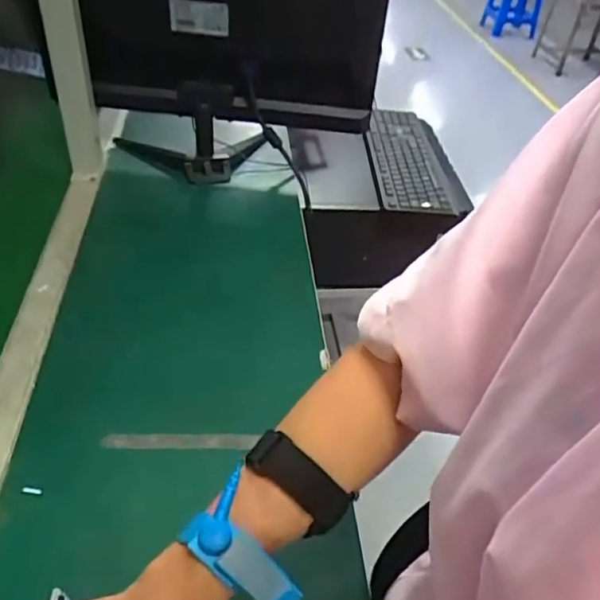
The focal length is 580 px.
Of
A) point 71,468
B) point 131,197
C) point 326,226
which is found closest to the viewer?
point 71,468

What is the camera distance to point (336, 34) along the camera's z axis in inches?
29.86

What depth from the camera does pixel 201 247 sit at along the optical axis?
907mm

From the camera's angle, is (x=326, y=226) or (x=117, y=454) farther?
(x=326, y=226)

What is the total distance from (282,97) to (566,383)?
0.753m

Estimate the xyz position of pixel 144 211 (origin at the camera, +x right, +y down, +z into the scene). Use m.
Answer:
(-0.224, -0.128, 0.835)

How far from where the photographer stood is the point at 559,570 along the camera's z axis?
173mm

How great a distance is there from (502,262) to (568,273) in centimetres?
5.6

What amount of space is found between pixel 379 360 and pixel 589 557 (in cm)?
17.3

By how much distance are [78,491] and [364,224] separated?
2.267 feet

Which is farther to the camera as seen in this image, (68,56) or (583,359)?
(68,56)

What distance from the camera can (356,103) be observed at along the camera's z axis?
88.7 cm

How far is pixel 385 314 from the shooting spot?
320 millimetres

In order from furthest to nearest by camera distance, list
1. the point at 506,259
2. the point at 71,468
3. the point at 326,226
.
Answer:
the point at 326,226, the point at 71,468, the point at 506,259

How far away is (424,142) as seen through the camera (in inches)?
49.64

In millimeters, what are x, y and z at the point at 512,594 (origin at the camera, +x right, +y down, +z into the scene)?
(68, 94, 185)

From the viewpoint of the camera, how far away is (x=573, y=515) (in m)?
0.174

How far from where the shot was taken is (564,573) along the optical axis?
0.563 feet

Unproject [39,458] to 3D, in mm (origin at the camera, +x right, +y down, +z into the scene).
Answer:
(-228, 139, 508)

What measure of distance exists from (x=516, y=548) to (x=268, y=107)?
81.3 centimetres

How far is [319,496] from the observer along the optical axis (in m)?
0.314

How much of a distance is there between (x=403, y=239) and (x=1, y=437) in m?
0.779

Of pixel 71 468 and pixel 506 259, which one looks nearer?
pixel 506 259
